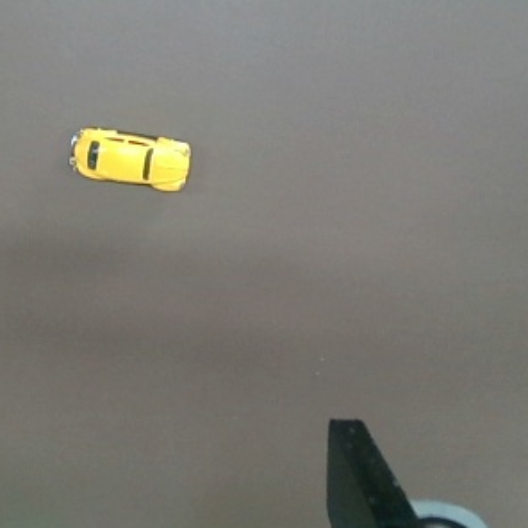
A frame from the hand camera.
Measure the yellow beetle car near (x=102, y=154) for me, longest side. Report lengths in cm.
approx. 10.8 cm
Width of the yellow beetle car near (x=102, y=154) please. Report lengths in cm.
approx. 4.5 cm
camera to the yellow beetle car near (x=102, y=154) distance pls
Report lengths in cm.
approx. 61.7 cm
